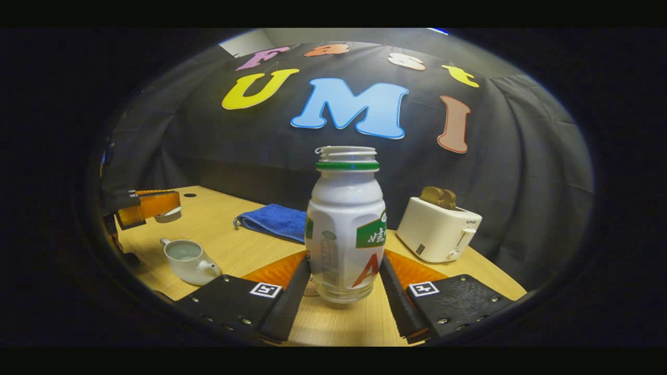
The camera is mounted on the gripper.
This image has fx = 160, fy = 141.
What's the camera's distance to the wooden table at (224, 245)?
Roughly 22.3 cm
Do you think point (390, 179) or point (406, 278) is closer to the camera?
Point (406, 278)
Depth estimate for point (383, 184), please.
Roughly 47.7 cm
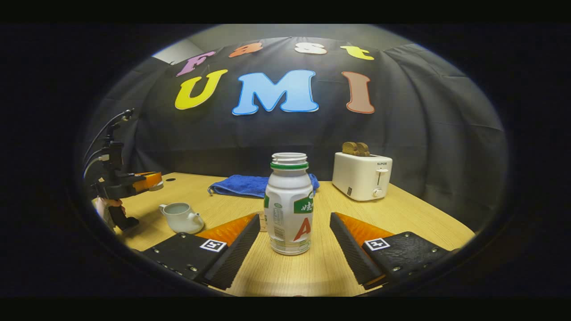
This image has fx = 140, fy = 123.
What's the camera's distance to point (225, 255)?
Roughly 6.2 cm
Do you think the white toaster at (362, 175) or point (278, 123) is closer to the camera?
The white toaster at (362, 175)
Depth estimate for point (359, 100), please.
Roughly 44.0 cm
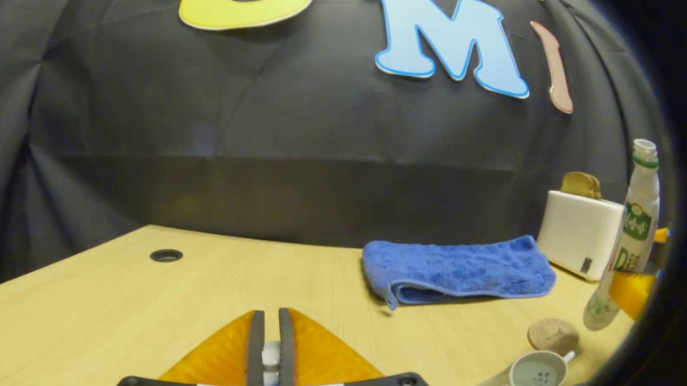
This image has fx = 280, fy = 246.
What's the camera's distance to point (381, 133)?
Roughly 51.3 cm
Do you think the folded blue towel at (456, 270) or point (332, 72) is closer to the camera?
The folded blue towel at (456, 270)
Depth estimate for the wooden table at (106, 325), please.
Roughly 16.1 cm
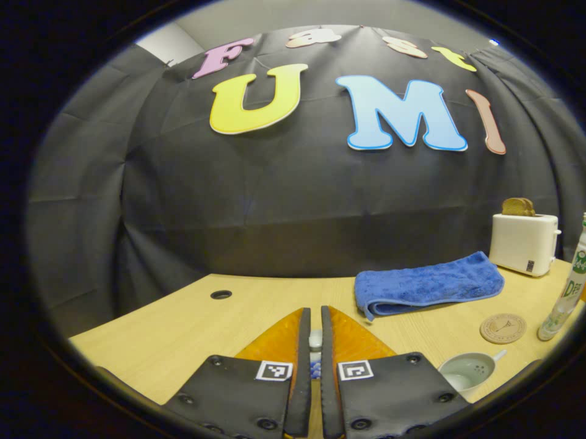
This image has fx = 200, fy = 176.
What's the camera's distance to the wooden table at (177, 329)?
Roughly 26.3 cm
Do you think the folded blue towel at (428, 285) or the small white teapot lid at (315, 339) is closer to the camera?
The small white teapot lid
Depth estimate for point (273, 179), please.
Roughly 53.8 cm
